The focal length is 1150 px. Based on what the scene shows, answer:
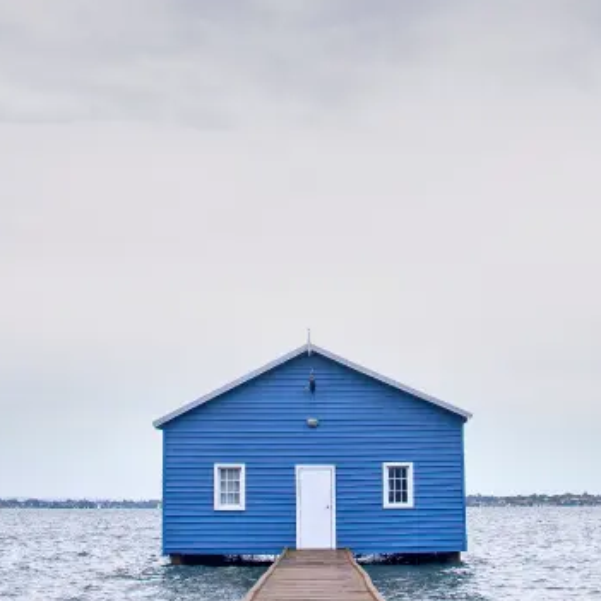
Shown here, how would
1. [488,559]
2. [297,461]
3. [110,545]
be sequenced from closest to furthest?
[297,461]
[488,559]
[110,545]

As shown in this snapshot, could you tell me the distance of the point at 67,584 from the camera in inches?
1391

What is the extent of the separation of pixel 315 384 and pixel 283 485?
9.46 ft

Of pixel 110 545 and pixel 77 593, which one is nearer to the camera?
pixel 77 593

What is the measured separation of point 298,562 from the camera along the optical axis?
1061 inches

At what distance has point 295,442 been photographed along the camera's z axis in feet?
102

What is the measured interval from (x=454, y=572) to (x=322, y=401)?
6.47 m

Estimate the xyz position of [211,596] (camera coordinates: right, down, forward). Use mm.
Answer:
(-2075, 6915, 26501)

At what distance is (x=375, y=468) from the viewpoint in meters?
31.1

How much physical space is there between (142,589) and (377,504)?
6.73 m

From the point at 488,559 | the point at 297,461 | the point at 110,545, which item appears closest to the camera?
the point at 297,461

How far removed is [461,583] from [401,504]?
266 centimetres

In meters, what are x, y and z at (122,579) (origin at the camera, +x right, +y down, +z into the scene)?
(-5.65, 8.88, 36.14)

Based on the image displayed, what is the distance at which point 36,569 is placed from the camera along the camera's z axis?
147ft

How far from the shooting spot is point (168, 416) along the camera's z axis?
30738 millimetres

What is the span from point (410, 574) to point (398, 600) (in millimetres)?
6184

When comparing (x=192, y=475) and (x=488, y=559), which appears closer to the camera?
(x=192, y=475)

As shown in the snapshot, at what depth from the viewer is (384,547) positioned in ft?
102

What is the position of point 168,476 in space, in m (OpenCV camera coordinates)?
(-3.60, 4.83, 31.18)

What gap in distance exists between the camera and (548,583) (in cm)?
3528

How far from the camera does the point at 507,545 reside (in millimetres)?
65398

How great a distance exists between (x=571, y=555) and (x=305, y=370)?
29688 mm

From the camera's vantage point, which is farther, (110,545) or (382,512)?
(110,545)
